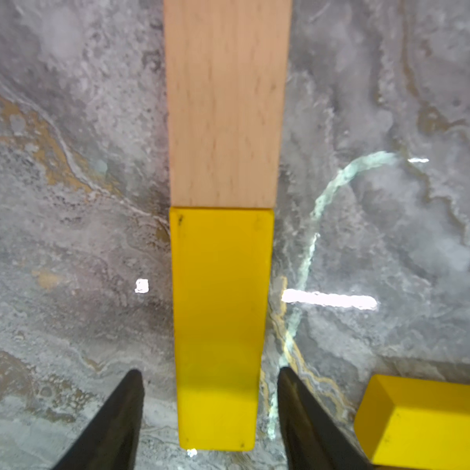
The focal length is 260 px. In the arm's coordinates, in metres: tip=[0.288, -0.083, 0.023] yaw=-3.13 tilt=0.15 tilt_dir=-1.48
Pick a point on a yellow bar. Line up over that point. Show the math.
Yellow bar: at (220, 326)
Spot straight below the gripper: (210, 380)
Offset right in the picture ≈ 0.003 m
Offset up in the picture ≈ 0.024 m
Picture right, in the arm's axes = (cos(yaw), sin(yaw)) = (cos(-3.13), sin(-3.13)) = (-1.000, -0.012)
Picture up, in the arm's axes = (-sin(yaw), cos(yaw)) = (0.012, -1.000)
Move = offset right × picture right + offset up × picture up = 0.003 × (-1.000, -0.012) + 0.024 × (0.012, -1.000) = (-0.003, -0.024) m
Target = tip + move = (0.288, -0.083) + (-0.003, -0.024) = (0.285, -0.107) m
Length of the move = √((-0.003)² + (-0.024)²) = 0.024 m
Lined up to begin with (within 0.02 m)? 0.024 ≥ 0.02, so no
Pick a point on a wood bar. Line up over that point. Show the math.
Wood bar: at (226, 101)
Spot straight below the gripper: (210, 380)
Offset right in the picture ≈ 0.005 m
Offset up in the picture ≈ 0.085 m
Picture right, in the arm's axes = (cos(yaw), sin(yaw)) = (cos(-3.13), sin(-3.13)) = (-1.000, -0.012)
Picture up, in the arm's axes = (-sin(yaw), cos(yaw)) = (0.012, -1.000)
Move = offset right × picture right + offset up × picture up = 0.005 × (-1.000, -0.012) + 0.085 × (0.012, -1.000) = (-0.004, -0.085) m
Target = tip + move = (0.288, -0.083) + (-0.004, -0.085) = (0.284, -0.168) m
Length of the move = √((-0.004)² + (-0.085)²) = 0.085 m
Lined up to begin with (within 0.02 m)? 0.085 ≥ 0.02, so no
